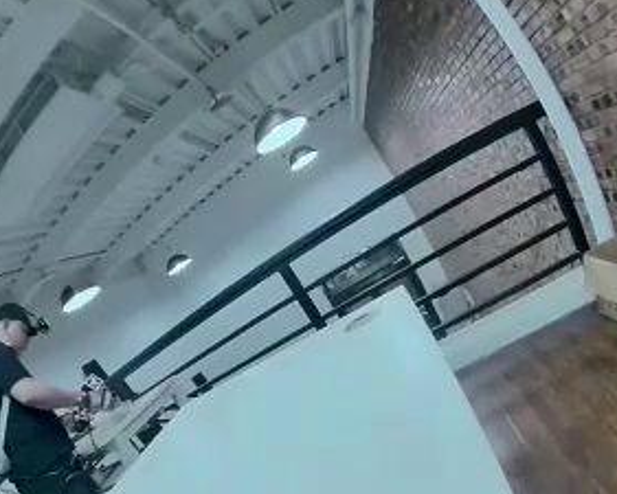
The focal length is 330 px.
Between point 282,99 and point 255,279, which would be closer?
point 255,279

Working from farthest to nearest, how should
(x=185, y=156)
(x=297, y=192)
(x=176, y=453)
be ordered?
(x=297, y=192)
(x=185, y=156)
(x=176, y=453)

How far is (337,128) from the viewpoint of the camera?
18.684 ft

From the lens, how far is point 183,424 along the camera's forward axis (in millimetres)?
573

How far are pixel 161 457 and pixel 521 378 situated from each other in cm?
134.6

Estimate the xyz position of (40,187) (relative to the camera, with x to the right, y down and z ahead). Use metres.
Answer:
(-2.059, -0.602, 2.302)

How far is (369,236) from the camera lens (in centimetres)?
555.0

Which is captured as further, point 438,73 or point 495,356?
point 438,73

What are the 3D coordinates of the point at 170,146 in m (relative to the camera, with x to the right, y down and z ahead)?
(-1.581, -1.241, 3.898)

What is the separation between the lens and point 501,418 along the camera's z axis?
3.350 ft

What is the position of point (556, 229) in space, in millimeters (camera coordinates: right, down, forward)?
(1173, -154, 1445)

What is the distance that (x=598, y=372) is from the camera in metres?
0.925

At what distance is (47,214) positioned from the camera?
3177 millimetres

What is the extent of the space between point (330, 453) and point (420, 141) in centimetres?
376.0

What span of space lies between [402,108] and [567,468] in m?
3.512

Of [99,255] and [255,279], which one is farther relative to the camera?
[99,255]

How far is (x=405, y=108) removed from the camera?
3463 millimetres

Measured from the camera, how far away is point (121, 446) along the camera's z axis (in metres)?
1.044

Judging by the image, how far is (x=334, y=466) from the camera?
220 mm

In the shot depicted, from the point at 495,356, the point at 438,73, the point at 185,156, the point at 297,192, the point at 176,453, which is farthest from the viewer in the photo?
the point at 297,192

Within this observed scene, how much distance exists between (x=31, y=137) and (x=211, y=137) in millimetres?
2649

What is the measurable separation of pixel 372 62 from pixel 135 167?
2.607 meters

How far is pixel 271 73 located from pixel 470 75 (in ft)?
8.192
